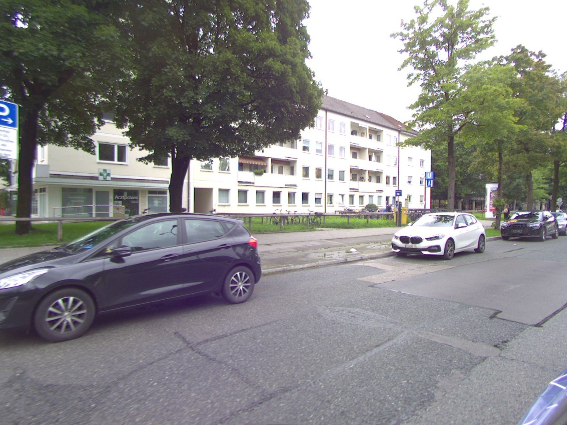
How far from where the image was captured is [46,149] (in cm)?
2326

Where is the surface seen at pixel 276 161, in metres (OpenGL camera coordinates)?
(-0.71, 5.36, -38.37)

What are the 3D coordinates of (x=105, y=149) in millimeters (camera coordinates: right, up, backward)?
(-14889, 5096, -29202)

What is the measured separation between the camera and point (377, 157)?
5181 cm

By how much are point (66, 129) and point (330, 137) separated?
3003cm

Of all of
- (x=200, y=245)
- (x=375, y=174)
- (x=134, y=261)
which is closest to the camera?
(x=134, y=261)

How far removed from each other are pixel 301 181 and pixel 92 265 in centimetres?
3572

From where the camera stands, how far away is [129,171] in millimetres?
26827

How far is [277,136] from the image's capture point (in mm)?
17888

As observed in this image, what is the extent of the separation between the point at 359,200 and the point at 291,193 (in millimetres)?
11691

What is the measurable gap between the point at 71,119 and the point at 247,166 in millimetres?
19772

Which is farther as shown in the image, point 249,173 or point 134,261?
point 249,173

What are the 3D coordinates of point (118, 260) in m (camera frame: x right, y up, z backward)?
(-2.12, -0.60, -4.51)

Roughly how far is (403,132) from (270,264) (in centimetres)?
5078

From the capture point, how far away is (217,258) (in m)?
5.41

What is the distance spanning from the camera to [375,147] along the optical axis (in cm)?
4915

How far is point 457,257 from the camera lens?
11.1 metres

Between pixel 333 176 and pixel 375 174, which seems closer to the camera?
pixel 333 176

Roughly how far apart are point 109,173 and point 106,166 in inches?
31.8

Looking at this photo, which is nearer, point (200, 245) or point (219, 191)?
point (200, 245)

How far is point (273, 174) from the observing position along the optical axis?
36444 mm

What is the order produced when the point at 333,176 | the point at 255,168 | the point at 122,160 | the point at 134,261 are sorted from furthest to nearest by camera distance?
1. the point at 333,176
2. the point at 255,168
3. the point at 122,160
4. the point at 134,261

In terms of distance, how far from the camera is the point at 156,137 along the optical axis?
40.3 feet
